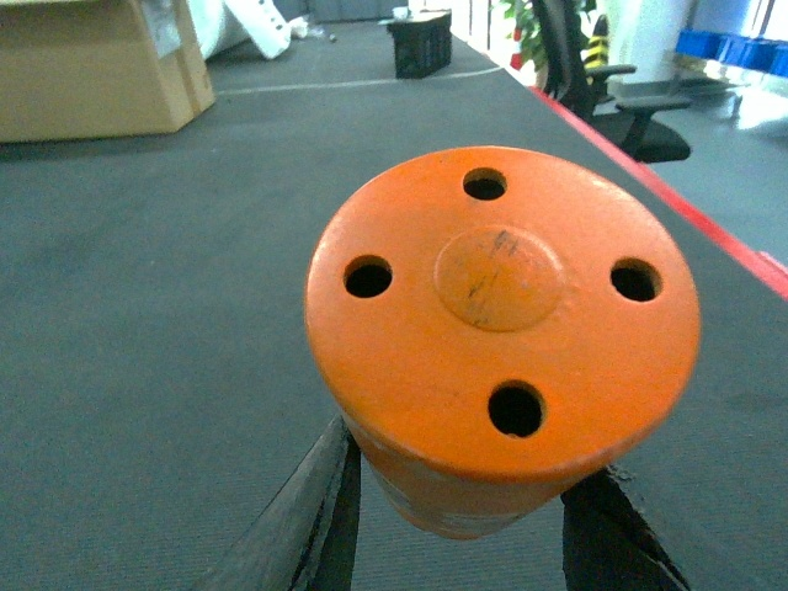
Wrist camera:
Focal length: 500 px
The orange cap at (505, 319) has a depth from the camera of 0.062 m.
The real width of the orange cap at (505, 319) is roughly 0.050 m.
